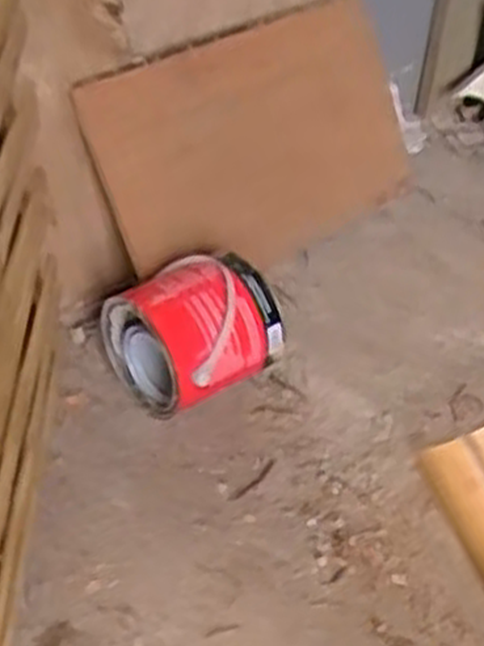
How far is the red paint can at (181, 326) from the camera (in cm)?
117.1
